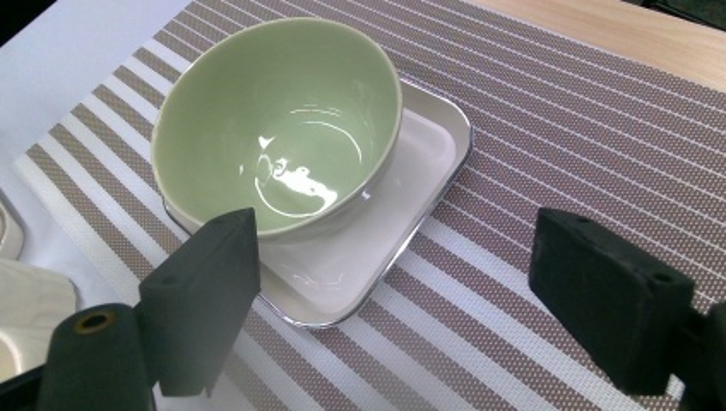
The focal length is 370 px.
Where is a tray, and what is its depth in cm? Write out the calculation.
Location: (324, 271)
Edge pixels: (278, 312), (456, 108)
Span in the image = √((456 − 278)² + (312 − 108)²) = 271 px
True span ≈ 14.9 cm
Depth = focal length × true span ÷ span in the image = 370 × 14.9 ÷ 271 = 20.3 cm
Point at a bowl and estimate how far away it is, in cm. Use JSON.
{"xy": [276, 127], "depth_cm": 23.7}
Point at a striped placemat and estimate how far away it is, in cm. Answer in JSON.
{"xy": [601, 132], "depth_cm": 21.2}
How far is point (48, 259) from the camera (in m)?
0.25
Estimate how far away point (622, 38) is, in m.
0.24
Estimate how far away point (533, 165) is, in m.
0.21
